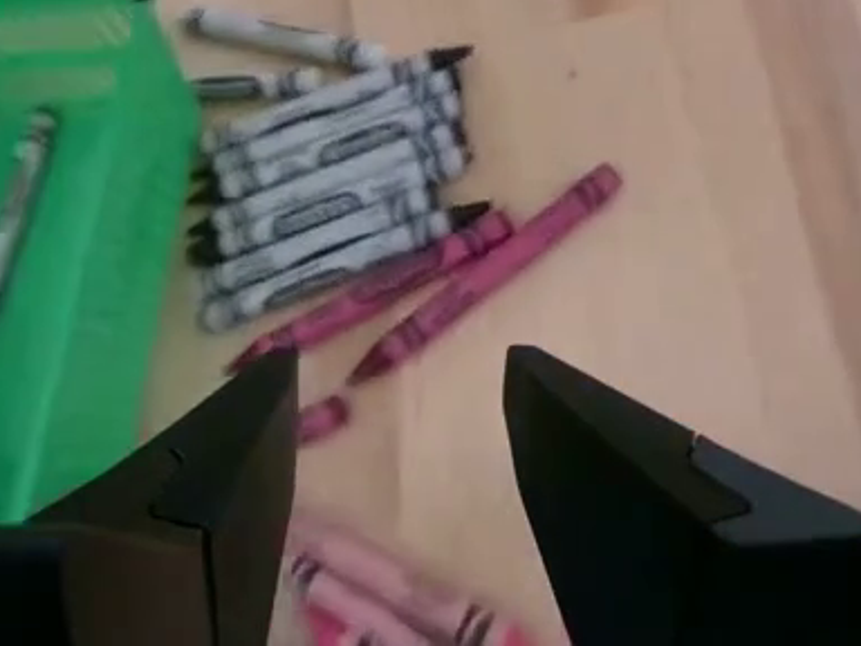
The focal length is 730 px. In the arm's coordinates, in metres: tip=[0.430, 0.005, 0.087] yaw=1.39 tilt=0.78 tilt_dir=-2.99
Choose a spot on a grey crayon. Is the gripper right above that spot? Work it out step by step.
Grey crayon: pixel (348, 93)
Where the gripper would land: (486, 438)
Offset right in the image ~ -0.034 m
Offset up in the image ~ 0.105 m
Image right, in the arm's axes = (cos(yaw), sin(yaw)) = (cos(1.39), sin(1.39)) = (0.180, 0.984)
Image up, in the arm's axes = (-sin(yaw), cos(yaw)) = (-0.984, 0.180)
Move = offset right * image right + offset up * image up = -0.034 * (0.180, 0.984) + 0.105 * (-0.984, 0.180) = (-0.109, -0.015) m
Goal = tip + move = (0.430, 0.005) + (-0.109, -0.015) = (0.321, -0.010) m
Distance to move = sqrt((-0.109)**2 + (-0.015)**2) = 0.110 m
Lined up (within 0.02 m)? 0.110 >= 0.02, so no
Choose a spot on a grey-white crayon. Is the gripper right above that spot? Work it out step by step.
Grey-white crayon: pixel (234, 28)
Where the gripper would land: (486, 438)
Offset right in the image ~ -0.074 m
Offset up in the image ~ 0.137 m
Image right, in the arm's axes = (cos(yaw), sin(yaw)) = (cos(1.39), sin(1.39)) = (0.180, 0.984)
Image up, in the arm's axes = (-sin(yaw), cos(yaw)) = (-0.984, 0.180)
Move = offset right * image right + offset up * image up = -0.074 * (0.180, 0.984) + 0.137 * (-0.984, 0.180) = (-0.148, -0.048) m
Goal = tip + move = (0.430, 0.005) + (-0.148, -0.048) = (0.282, -0.043) m
Distance to move = sqrt((-0.148)**2 + (-0.048)**2) = 0.156 m
Lined up (within 0.02 m)? 0.156 >= 0.02, so no
